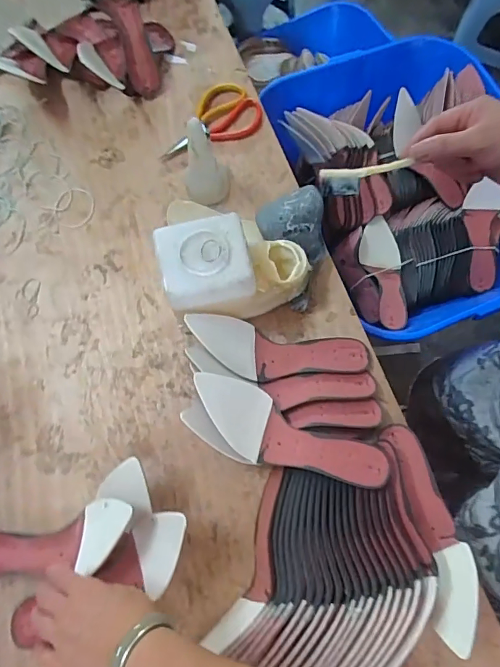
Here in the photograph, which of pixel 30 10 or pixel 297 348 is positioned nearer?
pixel 297 348

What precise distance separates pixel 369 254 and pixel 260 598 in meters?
0.694

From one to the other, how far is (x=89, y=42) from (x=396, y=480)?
32.96 inches

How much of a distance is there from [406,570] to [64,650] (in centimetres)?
35.8

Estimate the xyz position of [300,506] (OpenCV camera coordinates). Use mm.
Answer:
(62, 208, 522)

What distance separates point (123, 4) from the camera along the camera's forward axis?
0.766m

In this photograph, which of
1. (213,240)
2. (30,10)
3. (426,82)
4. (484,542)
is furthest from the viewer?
(426,82)

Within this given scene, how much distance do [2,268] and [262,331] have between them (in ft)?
1.354

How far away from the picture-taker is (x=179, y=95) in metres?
0.789

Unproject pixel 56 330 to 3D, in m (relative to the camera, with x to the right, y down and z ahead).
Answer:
(-0.283, -0.004, 0.672)

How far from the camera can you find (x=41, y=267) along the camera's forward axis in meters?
0.706

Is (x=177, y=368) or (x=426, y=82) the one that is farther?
(x=426, y=82)

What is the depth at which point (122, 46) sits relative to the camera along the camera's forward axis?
760 mm

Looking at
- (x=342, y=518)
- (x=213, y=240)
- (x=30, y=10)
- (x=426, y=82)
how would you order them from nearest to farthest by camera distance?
(x=342, y=518) < (x=213, y=240) < (x=30, y=10) < (x=426, y=82)

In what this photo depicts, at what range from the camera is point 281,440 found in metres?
0.556

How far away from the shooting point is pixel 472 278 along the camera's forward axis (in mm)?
845

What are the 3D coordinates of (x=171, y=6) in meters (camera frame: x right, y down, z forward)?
(-0.144, -0.611, 0.865)

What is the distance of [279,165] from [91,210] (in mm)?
316

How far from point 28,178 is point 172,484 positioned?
54.5 centimetres

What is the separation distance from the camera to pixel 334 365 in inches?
24.37

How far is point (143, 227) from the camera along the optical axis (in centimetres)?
73.3

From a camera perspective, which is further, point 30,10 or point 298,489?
point 30,10

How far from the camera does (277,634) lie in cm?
45.5
